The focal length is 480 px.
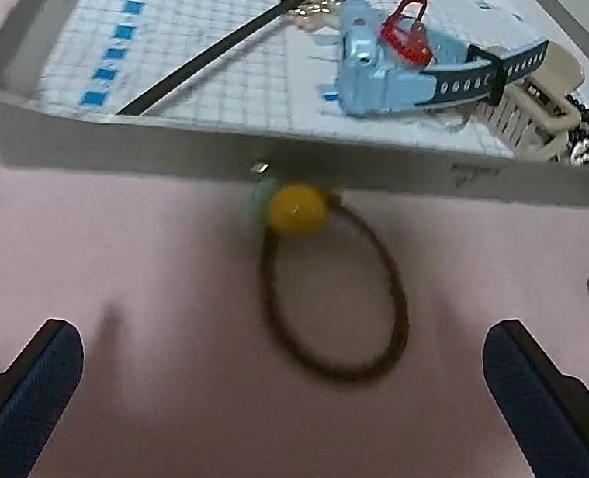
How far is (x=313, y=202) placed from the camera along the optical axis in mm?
148

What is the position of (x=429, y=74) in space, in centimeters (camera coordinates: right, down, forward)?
(5.5, -6.5, 17.9)

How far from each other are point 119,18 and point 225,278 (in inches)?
6.08

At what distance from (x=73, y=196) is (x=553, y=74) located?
234 millimetres

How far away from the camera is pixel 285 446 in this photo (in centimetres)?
12.4

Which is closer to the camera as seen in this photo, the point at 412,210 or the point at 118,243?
the point at 118,243

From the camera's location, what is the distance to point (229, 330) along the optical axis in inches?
5.58

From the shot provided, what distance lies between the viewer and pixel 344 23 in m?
0.182

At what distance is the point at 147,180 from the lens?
0.166 meters

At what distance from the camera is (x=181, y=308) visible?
0.467 ft

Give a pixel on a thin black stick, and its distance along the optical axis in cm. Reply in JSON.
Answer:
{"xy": [220, 50], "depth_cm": 19.3}

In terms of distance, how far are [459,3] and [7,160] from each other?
0.317 meters

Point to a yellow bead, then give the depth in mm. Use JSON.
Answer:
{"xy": [297, 208], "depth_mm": 146}

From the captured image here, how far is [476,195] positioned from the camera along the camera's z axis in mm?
193

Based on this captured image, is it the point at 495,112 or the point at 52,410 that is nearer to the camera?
the point at 52,410

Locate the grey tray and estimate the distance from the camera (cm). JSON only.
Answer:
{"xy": [330, 174], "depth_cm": 17.1}

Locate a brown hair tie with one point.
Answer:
(334, 298)

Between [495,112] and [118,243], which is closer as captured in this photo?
[118,243]

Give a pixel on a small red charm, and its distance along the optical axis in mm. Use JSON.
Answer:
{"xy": [406, 32], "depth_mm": 187}

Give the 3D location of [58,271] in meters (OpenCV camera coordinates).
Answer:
(-0.074, 0.012, 0.138)

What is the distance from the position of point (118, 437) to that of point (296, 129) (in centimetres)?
13.6

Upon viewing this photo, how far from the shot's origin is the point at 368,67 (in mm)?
176

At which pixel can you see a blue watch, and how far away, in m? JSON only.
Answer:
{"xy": [392, 72], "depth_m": 0.177}
